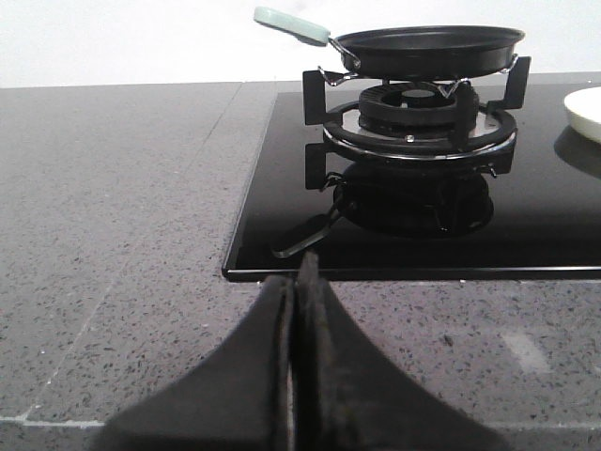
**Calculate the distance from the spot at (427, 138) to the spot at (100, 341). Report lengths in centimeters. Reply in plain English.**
Going straight from the spot at (427, 138) to the spot at (100, 341) covers 29.4 cm.

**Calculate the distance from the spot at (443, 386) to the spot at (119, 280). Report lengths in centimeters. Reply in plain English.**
Going straight from the spot at (443, 386) to the spot at (119, 280) covers 17.3 cm.

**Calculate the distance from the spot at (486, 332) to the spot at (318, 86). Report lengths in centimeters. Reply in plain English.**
Going straight from the spot at (486, 332) to the spot at (318, 86) covers 27.6 cm.

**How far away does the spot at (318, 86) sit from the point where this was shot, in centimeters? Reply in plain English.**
The z-distance from the camera to the spot at (318, 86) is 41.9 cm.

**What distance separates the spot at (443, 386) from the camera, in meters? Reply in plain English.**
The distance from the camera to the spot at (443, 386) is 0.181 m.

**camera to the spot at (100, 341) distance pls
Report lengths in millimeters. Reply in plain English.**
The spot at (100, 341) lies at roughly 211 mm from the camera.

